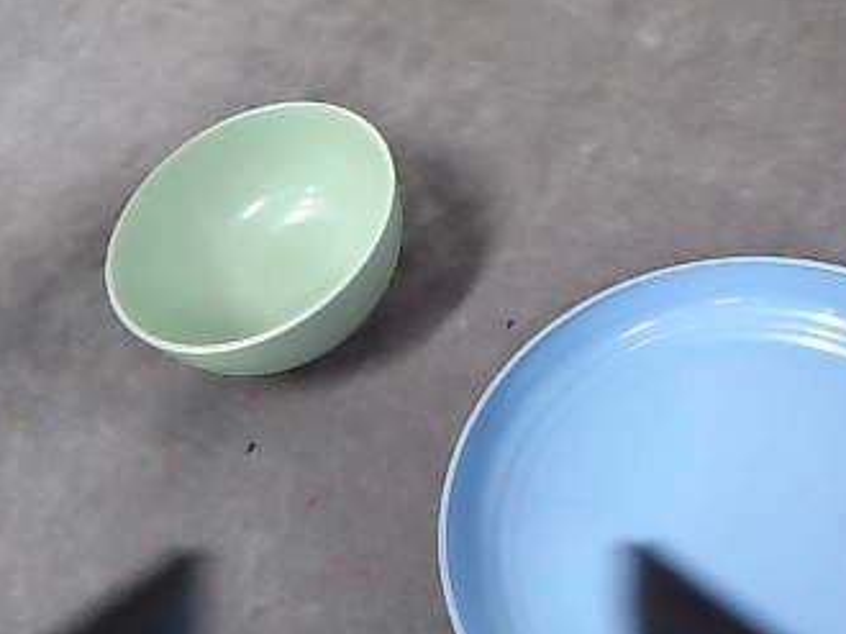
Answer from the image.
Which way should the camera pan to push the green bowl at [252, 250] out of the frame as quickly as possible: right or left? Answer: Right
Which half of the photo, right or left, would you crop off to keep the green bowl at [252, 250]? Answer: Right
